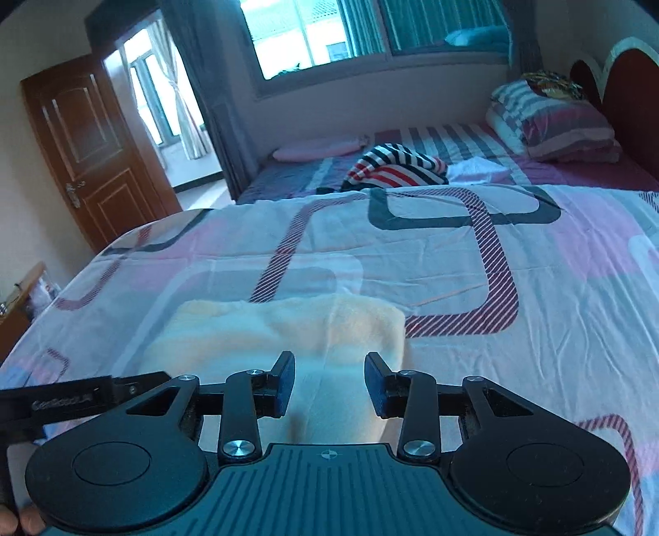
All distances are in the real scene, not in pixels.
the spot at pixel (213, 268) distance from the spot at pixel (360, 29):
1.94 metres.
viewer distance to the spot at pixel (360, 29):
1.43 metres.
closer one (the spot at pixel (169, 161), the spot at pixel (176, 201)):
The spot at pixel (176, 201).
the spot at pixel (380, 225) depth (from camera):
0.35 metres.
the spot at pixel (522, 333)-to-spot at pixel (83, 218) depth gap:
1.42 metres.
